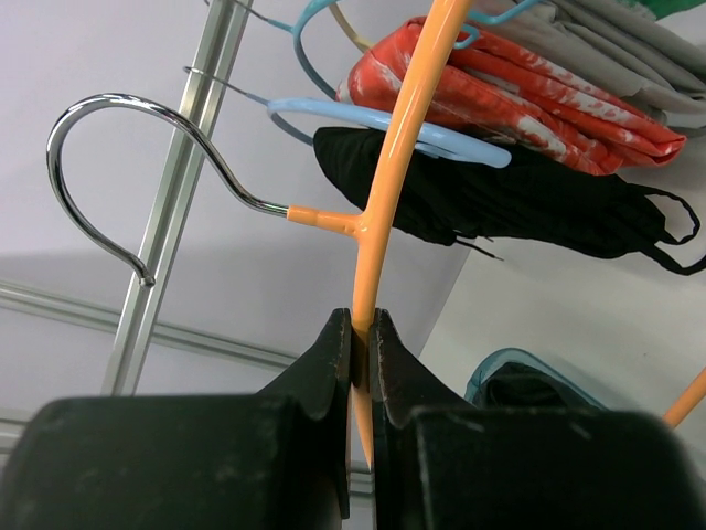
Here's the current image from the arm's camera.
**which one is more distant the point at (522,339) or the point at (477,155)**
point at (522,339)

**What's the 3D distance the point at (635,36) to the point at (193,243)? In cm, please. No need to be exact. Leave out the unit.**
66

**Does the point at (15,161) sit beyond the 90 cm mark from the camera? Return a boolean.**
False

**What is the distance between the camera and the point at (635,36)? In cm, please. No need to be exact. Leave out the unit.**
34

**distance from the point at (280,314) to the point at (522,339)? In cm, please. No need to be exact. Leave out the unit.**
43

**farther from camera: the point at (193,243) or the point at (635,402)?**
point at (193,243)

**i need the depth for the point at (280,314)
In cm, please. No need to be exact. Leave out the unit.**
81

